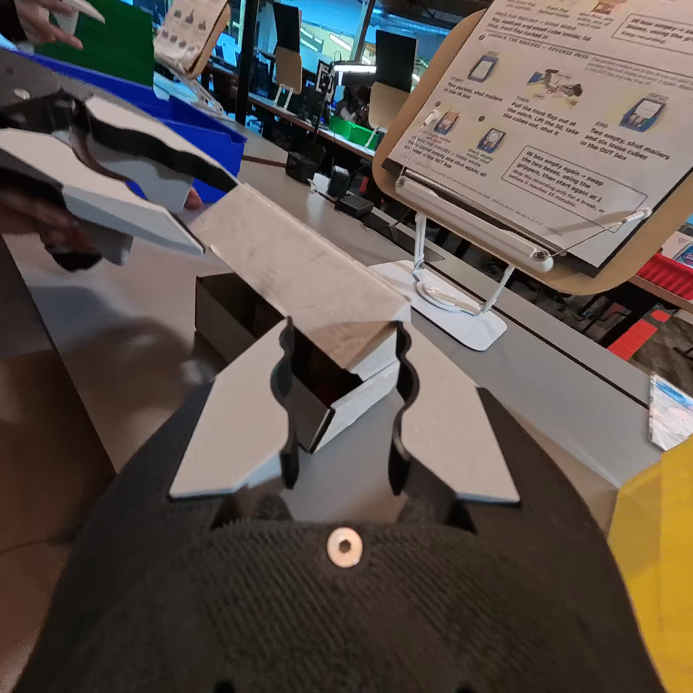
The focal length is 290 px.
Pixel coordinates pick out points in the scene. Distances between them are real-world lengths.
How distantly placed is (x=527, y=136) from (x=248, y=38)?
1588 millimetres

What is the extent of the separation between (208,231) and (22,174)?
81 mm

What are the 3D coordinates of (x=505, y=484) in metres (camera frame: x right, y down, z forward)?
(0.035, 0.030, 0.064)

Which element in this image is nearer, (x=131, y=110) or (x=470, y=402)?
(x=470, y=402)

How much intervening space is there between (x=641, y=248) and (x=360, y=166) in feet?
7.606

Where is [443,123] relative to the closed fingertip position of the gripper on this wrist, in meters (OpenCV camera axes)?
(0.121, -0.264, 0.210)

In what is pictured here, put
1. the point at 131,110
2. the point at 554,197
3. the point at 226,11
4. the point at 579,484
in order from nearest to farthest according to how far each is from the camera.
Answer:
the point at 131,110, the point at 579,484, the point at 554,197, the point at 226,11

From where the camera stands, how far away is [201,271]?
0.327 meters

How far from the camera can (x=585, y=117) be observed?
0.300m

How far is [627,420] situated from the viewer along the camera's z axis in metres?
0.400

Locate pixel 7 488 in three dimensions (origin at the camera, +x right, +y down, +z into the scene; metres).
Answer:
(-0.230, 0.096, 0.197)

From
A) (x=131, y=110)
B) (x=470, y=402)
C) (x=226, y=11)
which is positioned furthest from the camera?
(x=226, y=11)

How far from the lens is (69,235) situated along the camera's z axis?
0.658 ft

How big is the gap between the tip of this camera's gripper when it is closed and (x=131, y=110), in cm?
20.4

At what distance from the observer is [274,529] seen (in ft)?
0.171

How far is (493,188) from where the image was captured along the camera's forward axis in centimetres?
33.3

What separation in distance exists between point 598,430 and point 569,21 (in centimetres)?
46.2

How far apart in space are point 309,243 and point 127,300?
7.72 inches

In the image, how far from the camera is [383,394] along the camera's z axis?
254mm

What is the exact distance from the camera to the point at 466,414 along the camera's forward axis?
0.081m

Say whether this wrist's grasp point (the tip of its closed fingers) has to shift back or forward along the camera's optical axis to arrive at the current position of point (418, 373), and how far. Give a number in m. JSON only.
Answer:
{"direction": "back", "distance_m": 0.055}

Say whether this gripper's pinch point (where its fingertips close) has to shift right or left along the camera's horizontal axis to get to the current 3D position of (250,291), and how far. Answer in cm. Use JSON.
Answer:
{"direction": "left", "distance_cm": 8.6}

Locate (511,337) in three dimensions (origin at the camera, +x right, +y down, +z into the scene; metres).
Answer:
(0.272, -0.015, 0.480)

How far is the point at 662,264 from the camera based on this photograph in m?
1.289

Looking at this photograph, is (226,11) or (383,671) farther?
(226,11)

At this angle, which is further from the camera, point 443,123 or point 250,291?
point 443,123

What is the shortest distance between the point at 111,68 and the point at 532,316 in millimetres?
1246
